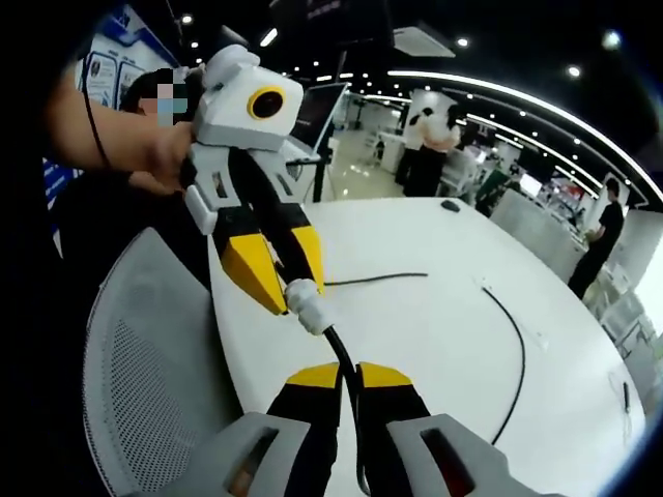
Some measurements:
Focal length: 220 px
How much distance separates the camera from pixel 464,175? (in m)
2.531 m.
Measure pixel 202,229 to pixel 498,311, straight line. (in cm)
57.7 cm.
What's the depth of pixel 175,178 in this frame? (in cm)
13.2 cm.
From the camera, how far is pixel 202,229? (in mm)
103 mm.
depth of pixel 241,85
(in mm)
94 mm.
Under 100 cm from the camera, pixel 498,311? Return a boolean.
True
